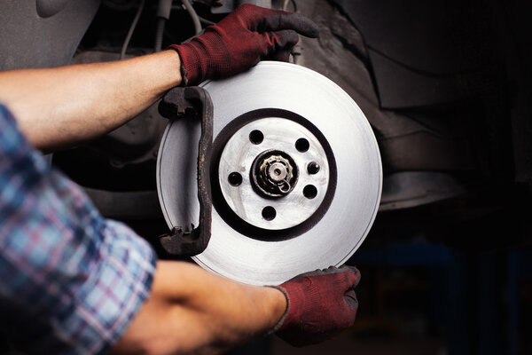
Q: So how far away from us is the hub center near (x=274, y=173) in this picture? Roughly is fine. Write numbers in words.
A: one hundred three centimetres
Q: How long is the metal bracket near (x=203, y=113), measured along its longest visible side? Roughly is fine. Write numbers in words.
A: twenty-two centimetres
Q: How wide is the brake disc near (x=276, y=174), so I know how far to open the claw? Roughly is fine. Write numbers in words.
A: thirty centimetres
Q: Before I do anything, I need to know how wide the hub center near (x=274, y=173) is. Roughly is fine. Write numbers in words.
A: six centimetres
